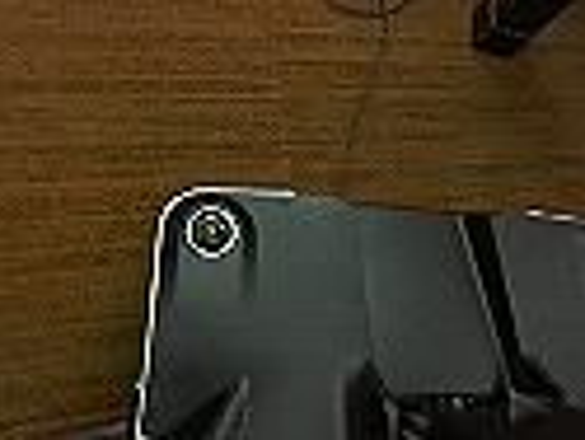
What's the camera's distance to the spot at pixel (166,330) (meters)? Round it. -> Approximately 0.42 m.
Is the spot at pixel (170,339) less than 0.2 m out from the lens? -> No.
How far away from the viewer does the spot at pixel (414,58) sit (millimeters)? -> Maybe 877 mm.
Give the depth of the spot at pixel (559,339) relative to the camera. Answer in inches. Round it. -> It's 21 in away.
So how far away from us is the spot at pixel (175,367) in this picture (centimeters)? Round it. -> I'd say 41 cm.
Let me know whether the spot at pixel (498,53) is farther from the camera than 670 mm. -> Yes.
